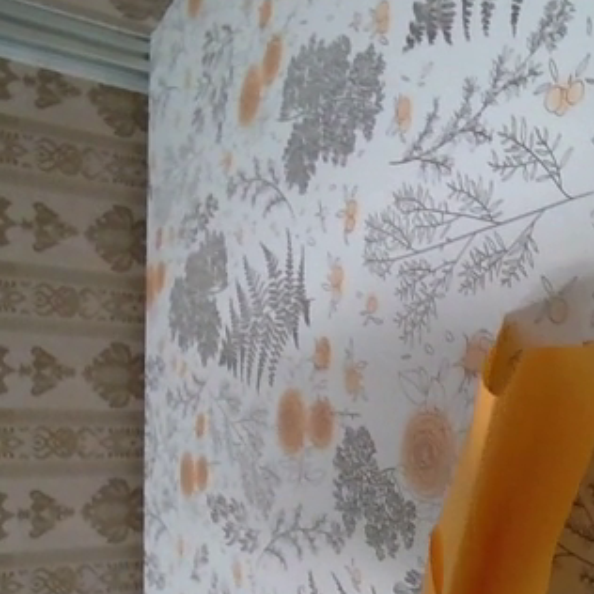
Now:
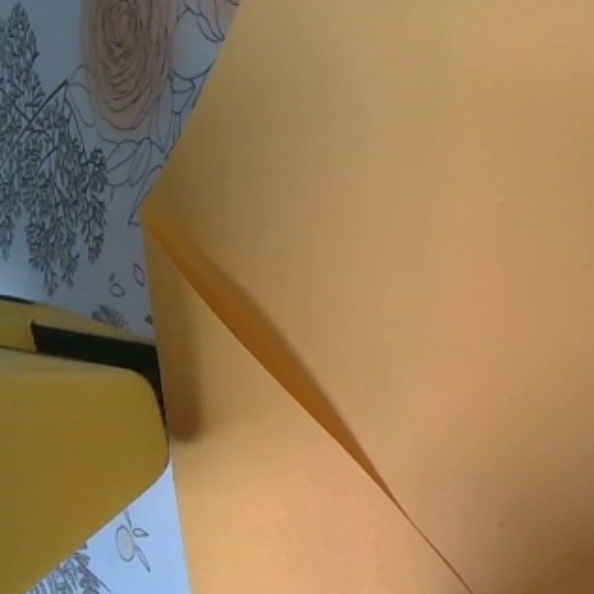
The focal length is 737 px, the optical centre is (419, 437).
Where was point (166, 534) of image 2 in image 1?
out of view
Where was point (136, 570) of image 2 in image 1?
out of view
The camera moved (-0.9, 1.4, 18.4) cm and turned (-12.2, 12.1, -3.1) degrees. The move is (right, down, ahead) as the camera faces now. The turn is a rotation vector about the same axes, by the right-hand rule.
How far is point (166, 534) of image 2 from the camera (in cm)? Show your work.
Match in image 1: out of view, so can't triangulate
Estimated depth: about 14.6 cm
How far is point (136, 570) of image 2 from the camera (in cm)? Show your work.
Match in image 1: out of view, so can't triangulate
Estimated depth: about 15.7 cm
